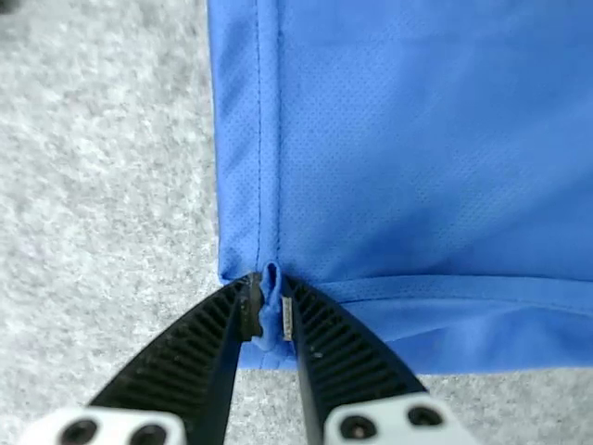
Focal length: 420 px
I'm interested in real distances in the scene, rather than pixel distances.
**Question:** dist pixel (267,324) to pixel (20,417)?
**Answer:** 14.1 centimeters

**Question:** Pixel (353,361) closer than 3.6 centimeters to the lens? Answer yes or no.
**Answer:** no

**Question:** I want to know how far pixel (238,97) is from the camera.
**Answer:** 12.2 centimeters

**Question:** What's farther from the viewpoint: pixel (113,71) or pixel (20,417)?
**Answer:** pixel (20,417)

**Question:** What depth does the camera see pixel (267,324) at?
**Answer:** 12.6 centimeters

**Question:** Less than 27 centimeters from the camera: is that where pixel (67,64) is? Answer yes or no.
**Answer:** yes

